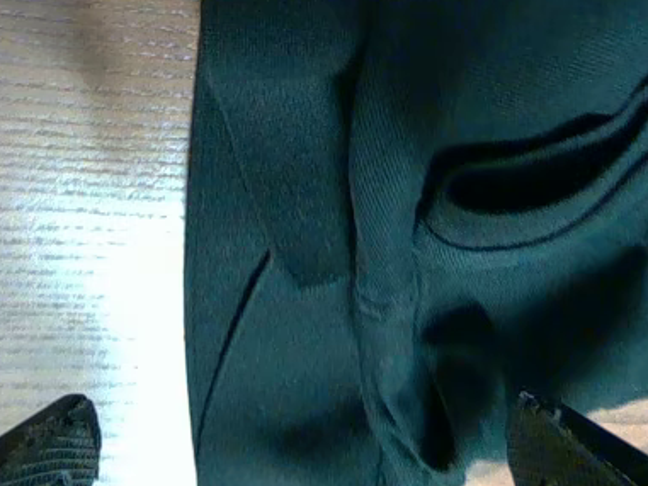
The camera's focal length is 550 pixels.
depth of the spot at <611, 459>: 7.2 cm.
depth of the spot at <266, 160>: 14.8 cm.
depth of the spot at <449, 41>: 13.3 cm.
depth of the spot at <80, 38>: 13.5 cm.
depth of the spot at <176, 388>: 18.3 cm.
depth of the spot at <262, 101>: 14.0 cm.
